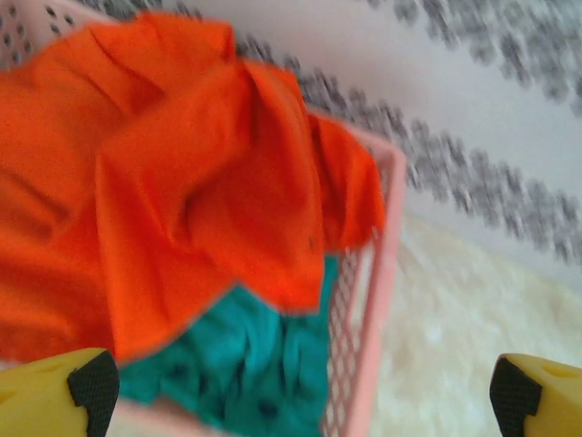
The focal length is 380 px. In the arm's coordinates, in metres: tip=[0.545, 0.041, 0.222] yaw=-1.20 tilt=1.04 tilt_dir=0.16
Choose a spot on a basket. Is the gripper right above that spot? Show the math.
Basket: at (33, 23)
Spot straight below the gripper: (212, 422)
Offset right in the image: about -0.178 m
Offset up in the image: about 0.266 m
Image right, in the arm's axes = (cos(yaw), sin(yaw)) = (cos(-1.20), sin(-1.20)) = (0.362, -0.932)
Image up, in the arm's axes = (-sin(yaw), cos(yaw)) = (0.932, 0.362)
Move = offset right * image right + offset up * image up = -0.178 * (0.362, -0.932) + 0.266 * (0.932, 0.362) = (0.183, 0.262) m
New position = tip + move = (0.545, 0.041) + (0.183, 0.262) = (0.728, 0.303) m
Distance to move = sqrt(0.183^2 + 0.262^2) = 0.320 m
Lined up (within 0.02 m)? 0.320 >= 0.02, so no
